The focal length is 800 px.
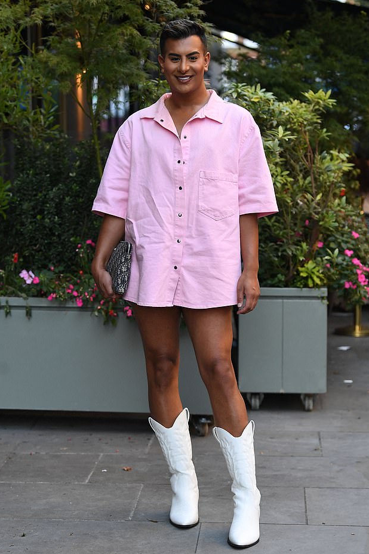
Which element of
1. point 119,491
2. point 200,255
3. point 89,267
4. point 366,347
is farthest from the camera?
point 366,347

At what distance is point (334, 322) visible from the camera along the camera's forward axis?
7972 mm

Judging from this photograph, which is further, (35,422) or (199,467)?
(35,422)

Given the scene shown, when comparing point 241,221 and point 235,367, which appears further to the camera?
point 235,367

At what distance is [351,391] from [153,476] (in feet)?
6.70

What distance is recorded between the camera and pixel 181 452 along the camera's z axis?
314 centimetres

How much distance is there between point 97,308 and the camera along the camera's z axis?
437cm

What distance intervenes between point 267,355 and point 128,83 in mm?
1751

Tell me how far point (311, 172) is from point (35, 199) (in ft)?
5.39

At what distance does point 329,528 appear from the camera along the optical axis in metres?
3.12

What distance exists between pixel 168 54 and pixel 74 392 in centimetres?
217

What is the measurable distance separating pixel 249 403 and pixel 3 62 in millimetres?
2504

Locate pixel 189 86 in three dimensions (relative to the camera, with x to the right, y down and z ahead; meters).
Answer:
(0.02, -0.70, 2.94)

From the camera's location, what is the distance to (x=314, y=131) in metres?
4.89

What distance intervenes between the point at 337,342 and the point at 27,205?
11.3ft

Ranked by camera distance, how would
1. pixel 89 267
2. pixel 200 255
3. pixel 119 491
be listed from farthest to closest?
pixel 89 267 → pixel 119 491 → pixel 200 255

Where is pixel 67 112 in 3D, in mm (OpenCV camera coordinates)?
(-953, -1342, 6500)

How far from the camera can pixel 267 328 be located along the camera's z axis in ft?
15.3

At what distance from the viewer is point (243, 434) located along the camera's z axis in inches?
117

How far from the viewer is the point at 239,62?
739 centimetres

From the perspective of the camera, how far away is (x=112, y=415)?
4.74m

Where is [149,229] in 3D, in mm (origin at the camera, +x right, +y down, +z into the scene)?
(-131, -179, 2997)

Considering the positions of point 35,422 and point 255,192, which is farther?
point 35,422
